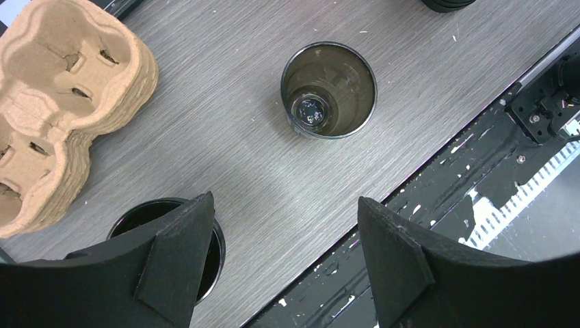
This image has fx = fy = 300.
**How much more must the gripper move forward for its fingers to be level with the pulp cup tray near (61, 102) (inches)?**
4.8

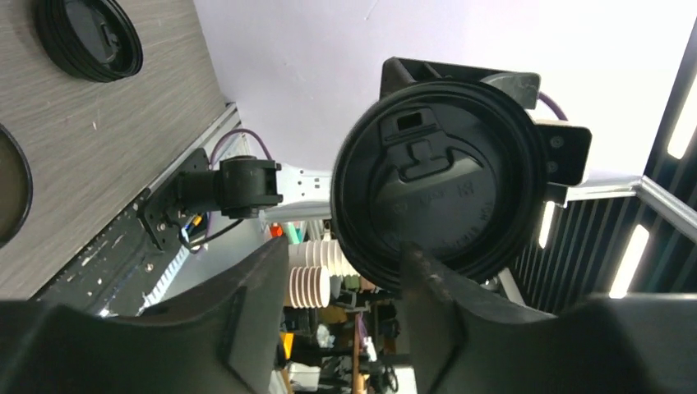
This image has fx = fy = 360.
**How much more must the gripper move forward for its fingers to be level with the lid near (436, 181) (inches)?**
0.9

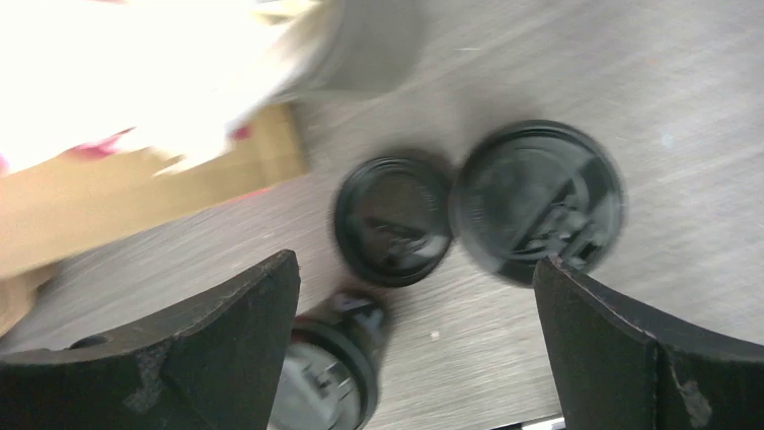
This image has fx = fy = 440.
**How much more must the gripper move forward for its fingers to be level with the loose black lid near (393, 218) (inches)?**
4.6

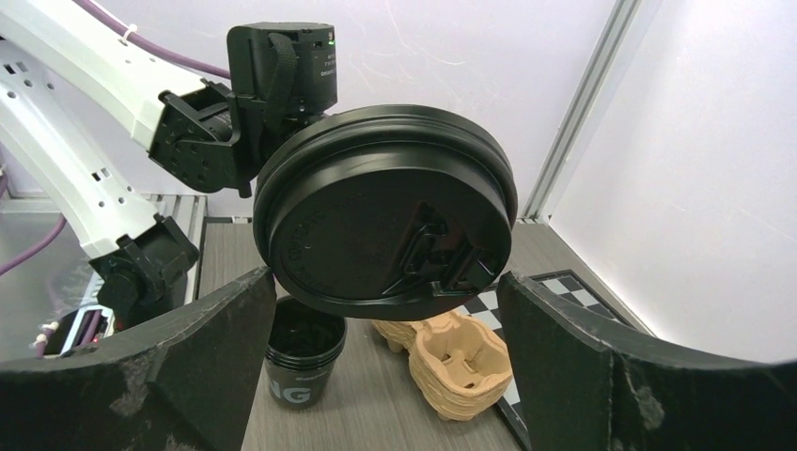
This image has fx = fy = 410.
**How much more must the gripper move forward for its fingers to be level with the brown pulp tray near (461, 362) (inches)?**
4.5

